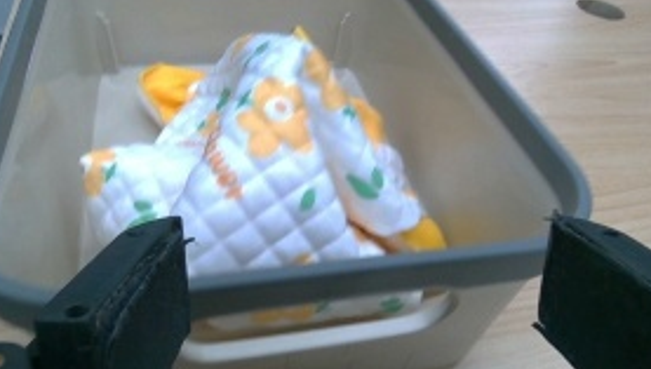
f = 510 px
Work out how far the quilted floral cloth at (x=269, y=165) is from the camera's viewpoint.
Answer:
16.4 centimetres
Estimate the distance from the camera to pixel (x=327, y=31).
Answer:
36.5 centimetres
Work out how much farther pixel (x=569, y=3) lies from the camera than pixel (x=461, y=353) does.
Answer:
33.2 centimetres
Compute the depth of pixel (x=41, y=36) in camera coordinates.
Answer:
21.8 centimetres
Please determine how far apart pixel (x=243, y=175) and pixel (x=327, y=31) are.
Answer:
22.9 centimetres
